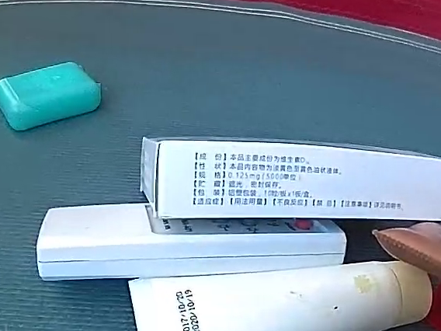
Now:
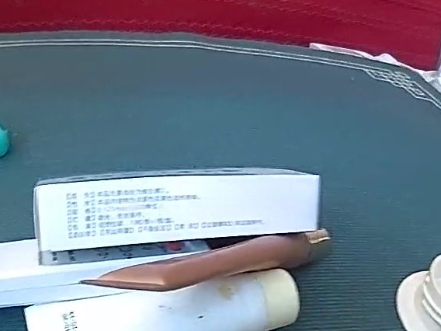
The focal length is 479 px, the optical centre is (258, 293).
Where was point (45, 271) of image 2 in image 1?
[157, 240]
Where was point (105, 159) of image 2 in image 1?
[207, 123]
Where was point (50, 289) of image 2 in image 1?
[163, 261]
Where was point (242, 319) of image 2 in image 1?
[375, 313]
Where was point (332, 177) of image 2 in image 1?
hidden
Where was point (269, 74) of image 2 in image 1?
[365, 52]
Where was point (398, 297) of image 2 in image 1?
out of view
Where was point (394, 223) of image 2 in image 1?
out of view
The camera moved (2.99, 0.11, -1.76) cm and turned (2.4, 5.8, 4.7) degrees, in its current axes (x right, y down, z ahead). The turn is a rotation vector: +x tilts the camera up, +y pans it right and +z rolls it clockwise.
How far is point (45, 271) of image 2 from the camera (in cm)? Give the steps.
In image 1: (157, 240)
Lens distortion: too large to triangulate
Depth by eye ≈ 15.9 cm
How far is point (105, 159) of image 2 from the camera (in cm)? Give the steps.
In image 1: (207, 123)
Lens distortion: too large to triangulate
Depth by eye ≈ 25.9 cm
